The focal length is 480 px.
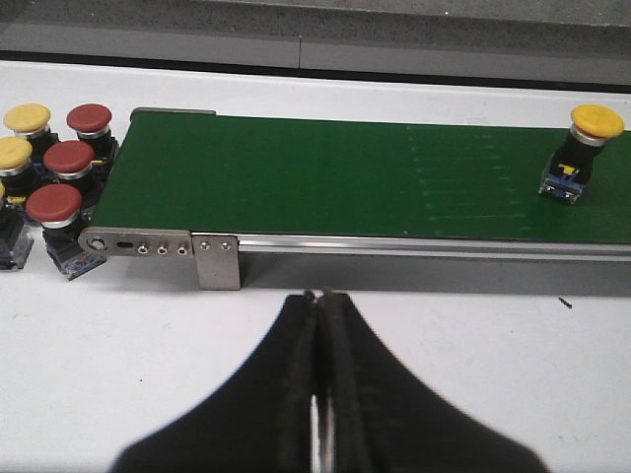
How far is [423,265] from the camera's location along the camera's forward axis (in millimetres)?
441

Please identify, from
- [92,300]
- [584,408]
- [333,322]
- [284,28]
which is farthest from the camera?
[284,28]

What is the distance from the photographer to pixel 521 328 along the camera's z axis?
0.402 meters

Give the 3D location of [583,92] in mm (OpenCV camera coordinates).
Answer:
(367, -168, 670)

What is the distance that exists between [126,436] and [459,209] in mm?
295

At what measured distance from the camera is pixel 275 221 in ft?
1.223

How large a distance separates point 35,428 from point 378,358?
13.04 inches

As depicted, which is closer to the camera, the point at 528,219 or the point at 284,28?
the point at 528,219

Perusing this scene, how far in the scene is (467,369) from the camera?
14.74 inches

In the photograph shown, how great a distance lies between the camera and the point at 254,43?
24.56 inches

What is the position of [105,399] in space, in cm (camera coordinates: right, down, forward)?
(-14.7, 12.9, 34.0)

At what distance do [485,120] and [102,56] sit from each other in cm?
50.2

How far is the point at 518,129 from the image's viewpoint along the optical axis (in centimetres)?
47.7

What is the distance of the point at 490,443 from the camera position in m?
0.061

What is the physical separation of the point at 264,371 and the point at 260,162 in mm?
349

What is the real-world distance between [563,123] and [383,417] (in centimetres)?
64.0

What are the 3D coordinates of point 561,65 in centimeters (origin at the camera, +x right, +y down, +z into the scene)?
(32.4, -19.7, 64.5)

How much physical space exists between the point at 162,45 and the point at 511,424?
0.573 m

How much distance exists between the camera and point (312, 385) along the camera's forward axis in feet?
0.308

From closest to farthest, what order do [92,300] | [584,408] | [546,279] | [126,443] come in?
[126,443] → [584,408] → [92,300] → [546,279]

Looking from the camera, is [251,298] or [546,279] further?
[546,279]

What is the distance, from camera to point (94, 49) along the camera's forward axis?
2.076 feet

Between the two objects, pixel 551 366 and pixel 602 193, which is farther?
pixel 602 193
